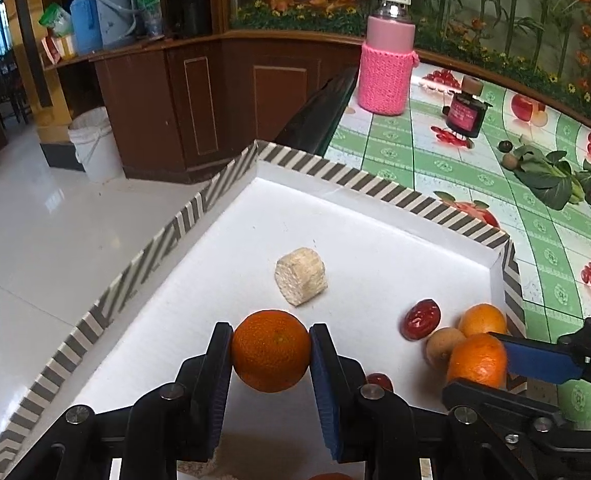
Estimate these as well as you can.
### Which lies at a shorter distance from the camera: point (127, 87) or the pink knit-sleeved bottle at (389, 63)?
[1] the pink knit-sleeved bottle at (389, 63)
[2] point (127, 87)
1

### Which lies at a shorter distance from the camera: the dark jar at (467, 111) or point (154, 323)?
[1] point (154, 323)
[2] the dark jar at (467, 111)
1

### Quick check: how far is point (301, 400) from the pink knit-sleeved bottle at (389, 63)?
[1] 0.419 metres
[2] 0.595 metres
1

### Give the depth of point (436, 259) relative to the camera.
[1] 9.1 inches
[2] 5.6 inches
1

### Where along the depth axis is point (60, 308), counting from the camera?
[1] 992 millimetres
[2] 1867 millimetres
1

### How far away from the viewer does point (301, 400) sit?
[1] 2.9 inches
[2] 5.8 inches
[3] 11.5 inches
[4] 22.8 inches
2

